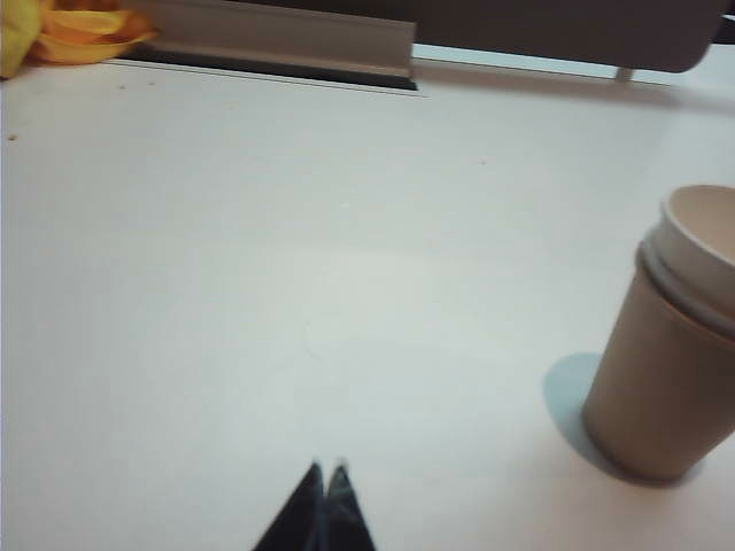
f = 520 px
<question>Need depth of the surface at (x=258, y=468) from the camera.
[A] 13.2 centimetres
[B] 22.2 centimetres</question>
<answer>B</answer>
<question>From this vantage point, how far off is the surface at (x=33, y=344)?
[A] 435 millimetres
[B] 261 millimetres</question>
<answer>B</answer>
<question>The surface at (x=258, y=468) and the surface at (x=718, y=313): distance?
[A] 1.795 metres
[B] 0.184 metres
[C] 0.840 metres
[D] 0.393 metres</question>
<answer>B</answer>
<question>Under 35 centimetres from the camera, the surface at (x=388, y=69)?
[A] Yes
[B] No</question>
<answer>B</answer>
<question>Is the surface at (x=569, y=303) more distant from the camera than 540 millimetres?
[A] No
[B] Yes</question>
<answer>A</answer>
